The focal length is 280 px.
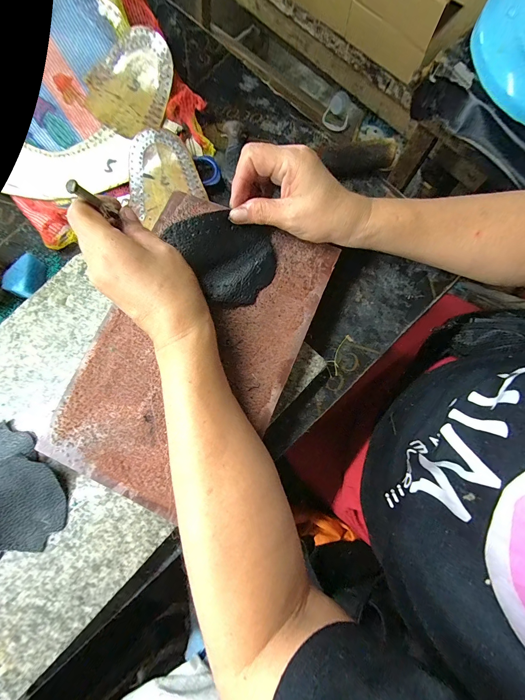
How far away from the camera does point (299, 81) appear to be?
1.29 meters

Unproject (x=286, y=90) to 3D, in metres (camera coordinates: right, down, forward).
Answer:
(0.084, -0.909, 0.996)

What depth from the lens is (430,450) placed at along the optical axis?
0.27 m

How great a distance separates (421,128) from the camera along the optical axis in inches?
21.61

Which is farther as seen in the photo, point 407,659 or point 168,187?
point 168,187

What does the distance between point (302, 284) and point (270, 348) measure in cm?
6.8

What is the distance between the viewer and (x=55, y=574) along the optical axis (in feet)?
0.83

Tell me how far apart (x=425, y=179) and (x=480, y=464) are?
34.42 inches

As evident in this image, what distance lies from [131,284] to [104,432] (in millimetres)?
137

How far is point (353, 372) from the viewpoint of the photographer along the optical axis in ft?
0.95

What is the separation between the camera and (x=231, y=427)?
8.10 inches

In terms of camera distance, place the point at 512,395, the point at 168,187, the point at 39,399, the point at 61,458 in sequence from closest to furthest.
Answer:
1. the point at 512,395
2. the point at 61,458
3. the point at 39,399
4. the point at 168,187

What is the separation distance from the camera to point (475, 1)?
51.4 centimetres

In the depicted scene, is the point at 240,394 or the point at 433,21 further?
the point at 433,21

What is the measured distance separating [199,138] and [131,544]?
433 millimetres

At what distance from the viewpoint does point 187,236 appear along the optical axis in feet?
0.80

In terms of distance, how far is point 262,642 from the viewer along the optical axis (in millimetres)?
165

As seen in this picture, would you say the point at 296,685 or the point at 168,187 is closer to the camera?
the point at 296,685

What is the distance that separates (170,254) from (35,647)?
352 millimetres

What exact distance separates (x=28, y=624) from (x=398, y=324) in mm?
437

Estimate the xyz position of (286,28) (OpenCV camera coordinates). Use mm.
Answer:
(67, -914, 810)

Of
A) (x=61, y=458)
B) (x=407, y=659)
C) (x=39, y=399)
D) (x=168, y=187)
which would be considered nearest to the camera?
(x=407, y=659)

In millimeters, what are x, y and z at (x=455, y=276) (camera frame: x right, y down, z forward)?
(198, -75, 292)
